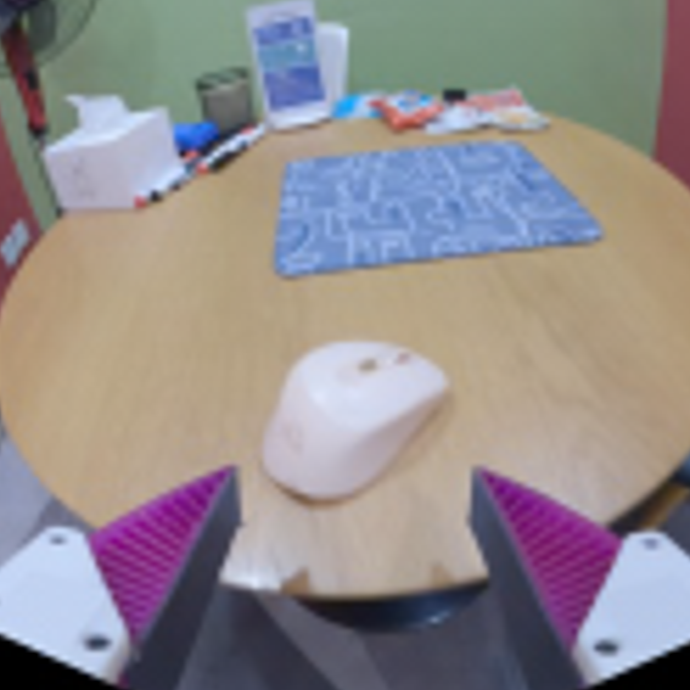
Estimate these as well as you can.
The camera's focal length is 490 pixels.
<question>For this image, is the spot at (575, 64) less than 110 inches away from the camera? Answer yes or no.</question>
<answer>Yes.</answer>
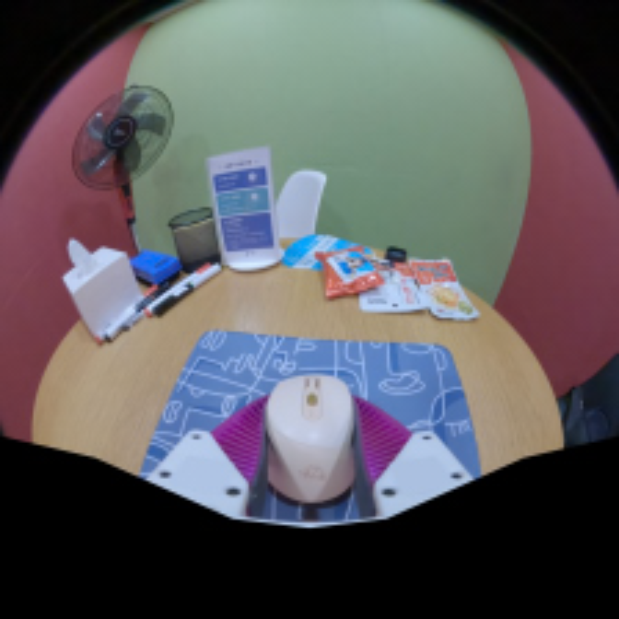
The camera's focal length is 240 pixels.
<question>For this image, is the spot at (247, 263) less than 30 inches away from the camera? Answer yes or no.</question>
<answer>Yes.</answer>
